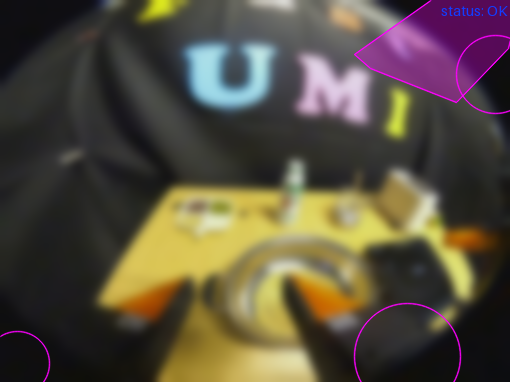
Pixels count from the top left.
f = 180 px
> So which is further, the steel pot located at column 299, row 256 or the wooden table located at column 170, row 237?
The wooden table
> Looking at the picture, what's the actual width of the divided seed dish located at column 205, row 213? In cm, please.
16.1 centimetres
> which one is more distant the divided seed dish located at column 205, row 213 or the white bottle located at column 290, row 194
The divided seed dish
